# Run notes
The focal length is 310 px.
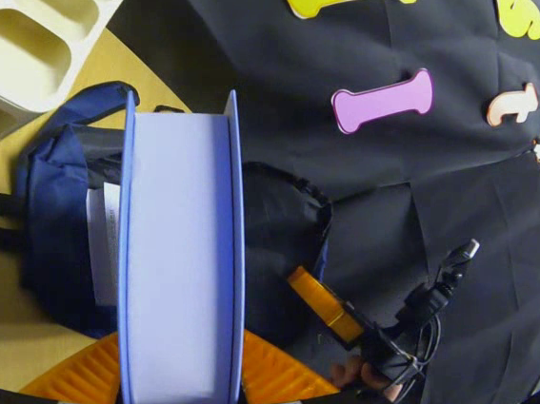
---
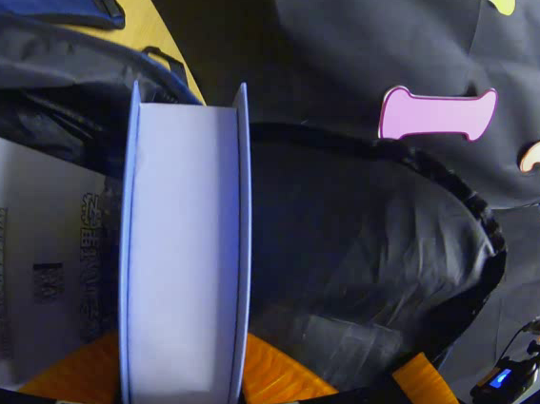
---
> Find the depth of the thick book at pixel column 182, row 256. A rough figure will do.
It's about 9 centimetres away.
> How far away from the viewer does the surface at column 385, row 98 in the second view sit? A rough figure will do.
About 49 centimetres.
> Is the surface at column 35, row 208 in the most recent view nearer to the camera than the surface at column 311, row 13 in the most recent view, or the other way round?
The surface at column 35, row 208 in the most recent view is in front.
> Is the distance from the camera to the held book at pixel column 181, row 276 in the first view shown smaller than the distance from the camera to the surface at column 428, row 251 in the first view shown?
Yes
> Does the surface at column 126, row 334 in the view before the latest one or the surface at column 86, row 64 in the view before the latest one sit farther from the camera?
It would be the surface at column 86, row 64 in the view before the latest one.
